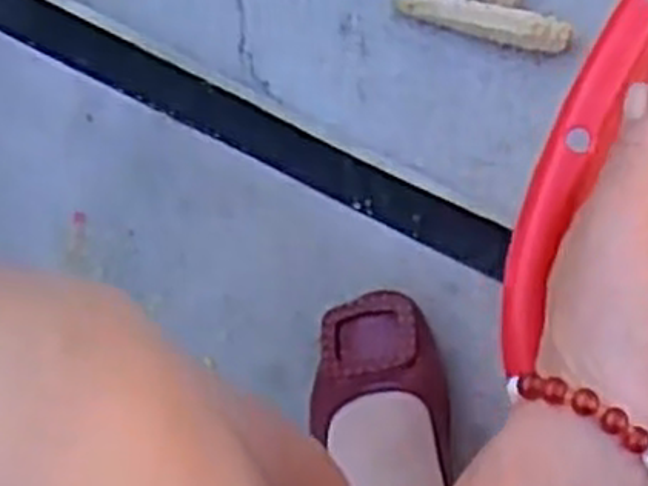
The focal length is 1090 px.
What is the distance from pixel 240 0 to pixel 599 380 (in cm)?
58.7

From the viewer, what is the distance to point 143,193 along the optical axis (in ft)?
2.624

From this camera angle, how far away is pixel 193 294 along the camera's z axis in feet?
2.507

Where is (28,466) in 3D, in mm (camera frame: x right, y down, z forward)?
(-65, 51, 268)

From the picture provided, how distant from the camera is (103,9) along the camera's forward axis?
0.845 metres

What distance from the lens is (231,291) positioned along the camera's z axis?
2.490 ft

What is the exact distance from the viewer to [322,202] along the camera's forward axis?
2.496ft

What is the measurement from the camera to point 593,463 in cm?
30.2

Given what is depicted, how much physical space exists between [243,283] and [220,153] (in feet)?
0.317

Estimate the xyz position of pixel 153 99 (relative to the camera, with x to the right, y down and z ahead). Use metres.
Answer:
(-0.115, -0.101, 0.812)

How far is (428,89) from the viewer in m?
0.780

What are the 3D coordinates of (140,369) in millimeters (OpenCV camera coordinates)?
(-44, 31, 287)

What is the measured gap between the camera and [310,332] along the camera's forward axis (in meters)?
0.735

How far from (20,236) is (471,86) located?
32.5cm

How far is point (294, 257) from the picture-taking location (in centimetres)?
75.0

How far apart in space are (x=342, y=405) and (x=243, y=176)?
0.185 meters

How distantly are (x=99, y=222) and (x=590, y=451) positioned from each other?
547 mm
